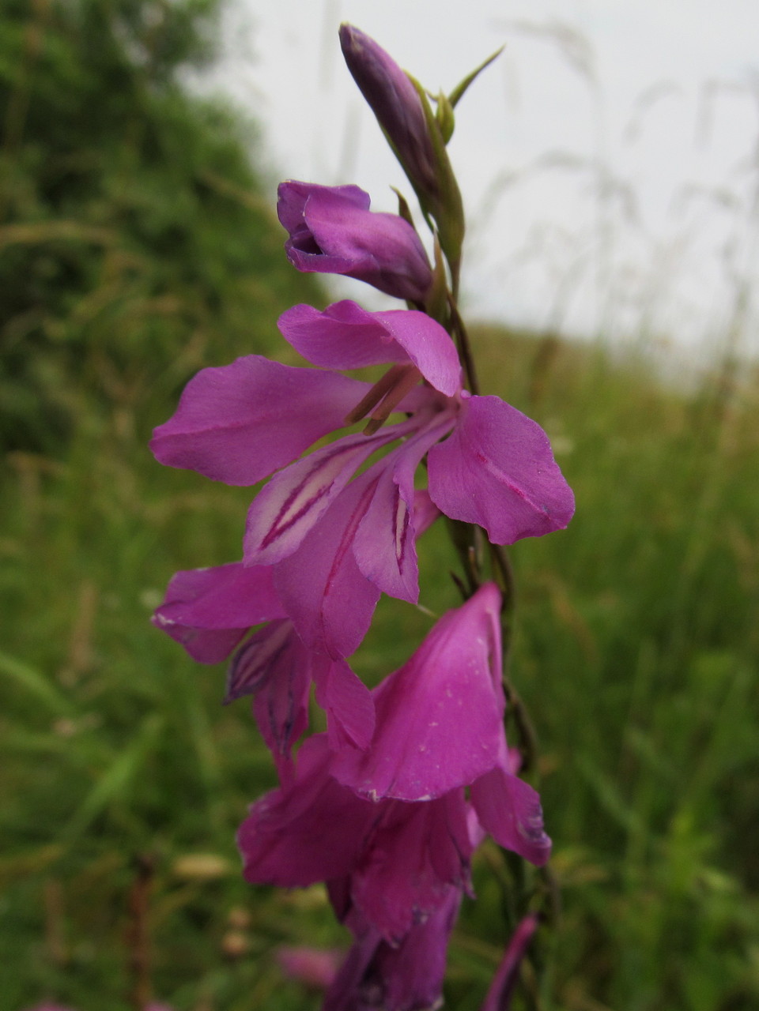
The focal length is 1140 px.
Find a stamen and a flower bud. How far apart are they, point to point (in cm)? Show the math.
Stamen: pixel (385, 396), depth ~ 11.3 cm
Flower bud: pixel (393, 107), depth ~ 11.3 cm
Difference across the image ~ 2.9 cm
Depth difference = 11.3 - 11.3 = 0.0 cm
Distance = sqrt(difference across the image**2 + depth difference**2) = sqrt(2.9**2 + 0.0**2) = 2.9 cm
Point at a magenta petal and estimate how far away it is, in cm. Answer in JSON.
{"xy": [252, 418], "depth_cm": 11.1}
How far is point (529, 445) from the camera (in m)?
0.099
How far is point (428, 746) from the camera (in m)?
0.103
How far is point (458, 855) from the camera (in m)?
0.109
